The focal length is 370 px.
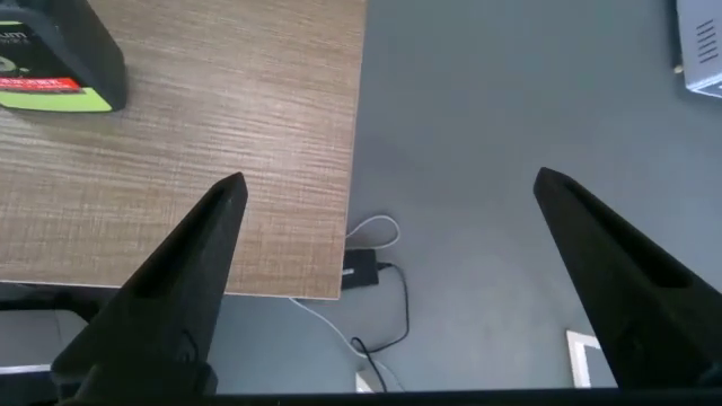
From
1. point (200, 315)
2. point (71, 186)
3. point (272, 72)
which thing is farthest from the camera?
point (272, 72)

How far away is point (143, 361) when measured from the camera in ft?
0.208

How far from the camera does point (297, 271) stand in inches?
9.96

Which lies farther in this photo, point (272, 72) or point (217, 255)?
point (272, 72)

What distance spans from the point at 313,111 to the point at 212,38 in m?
0.081

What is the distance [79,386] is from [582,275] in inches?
4.39

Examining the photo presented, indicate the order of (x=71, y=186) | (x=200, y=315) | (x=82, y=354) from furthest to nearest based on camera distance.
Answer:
1. (x=71, y=186)
2. (x=200, y=315)
3. (x=82, y=354)

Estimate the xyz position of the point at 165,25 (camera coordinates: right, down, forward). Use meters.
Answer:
(-0.125, -0.114, 0.237)

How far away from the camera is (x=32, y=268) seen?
0.205 meters

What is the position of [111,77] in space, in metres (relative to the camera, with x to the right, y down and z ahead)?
(-0.131, -0.066, 0.194)

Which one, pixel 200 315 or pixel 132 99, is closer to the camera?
pixel 200 315

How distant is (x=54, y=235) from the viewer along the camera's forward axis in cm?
20.9

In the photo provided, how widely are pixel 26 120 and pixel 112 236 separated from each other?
3.17 inches

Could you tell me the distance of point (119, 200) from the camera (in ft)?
0.723

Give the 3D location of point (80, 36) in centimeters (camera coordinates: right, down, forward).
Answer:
(-11.9, -7.1, 15.7)

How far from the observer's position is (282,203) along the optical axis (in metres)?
0.252

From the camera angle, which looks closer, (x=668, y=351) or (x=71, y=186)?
(x=668, y=351)

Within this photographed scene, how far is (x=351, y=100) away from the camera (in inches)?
10.81

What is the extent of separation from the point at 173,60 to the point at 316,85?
0.309ft

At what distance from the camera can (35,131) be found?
21.0cm

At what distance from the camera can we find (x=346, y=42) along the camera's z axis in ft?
0.905

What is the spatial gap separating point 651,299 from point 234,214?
0.105 meters

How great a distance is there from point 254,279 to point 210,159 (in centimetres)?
8.3
